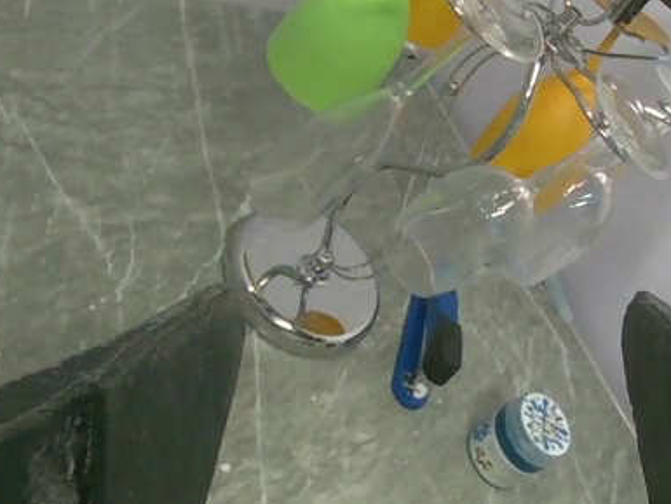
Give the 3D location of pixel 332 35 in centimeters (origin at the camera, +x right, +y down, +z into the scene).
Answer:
(-0.1, -14.1, 49.0)

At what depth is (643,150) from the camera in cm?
39.4

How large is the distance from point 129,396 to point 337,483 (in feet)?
1.662

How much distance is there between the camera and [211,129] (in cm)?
72.4

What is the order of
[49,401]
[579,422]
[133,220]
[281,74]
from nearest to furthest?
[49,401] → [281,74] → [133,220] → [579,422]

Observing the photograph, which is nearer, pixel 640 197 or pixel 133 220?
pixel 133 220

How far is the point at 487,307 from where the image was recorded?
804 millimetres

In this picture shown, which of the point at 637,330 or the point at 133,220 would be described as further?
the point at 133,220

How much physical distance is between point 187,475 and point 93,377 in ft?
0.103

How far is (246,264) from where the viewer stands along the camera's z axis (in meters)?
0.631

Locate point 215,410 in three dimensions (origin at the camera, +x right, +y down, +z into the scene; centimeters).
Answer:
(-2.0, 2.8, 13.9)

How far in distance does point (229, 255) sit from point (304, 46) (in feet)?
0.672

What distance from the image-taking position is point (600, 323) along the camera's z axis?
2.964 feet

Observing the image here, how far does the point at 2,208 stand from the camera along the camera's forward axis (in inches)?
22.35

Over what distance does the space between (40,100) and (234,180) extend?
16.7 centimetres

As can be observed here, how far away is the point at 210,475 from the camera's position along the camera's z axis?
0.139 meters

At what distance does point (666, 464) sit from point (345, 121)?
39.0cm

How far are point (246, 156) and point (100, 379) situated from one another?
641mm

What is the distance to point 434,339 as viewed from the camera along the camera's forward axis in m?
0.653

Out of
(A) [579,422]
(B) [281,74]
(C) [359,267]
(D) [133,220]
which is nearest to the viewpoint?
(B) [281,74]

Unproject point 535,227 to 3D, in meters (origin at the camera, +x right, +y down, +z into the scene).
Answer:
(0.122, -0.015, 0.446)

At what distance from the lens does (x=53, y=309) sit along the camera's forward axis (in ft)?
1.790
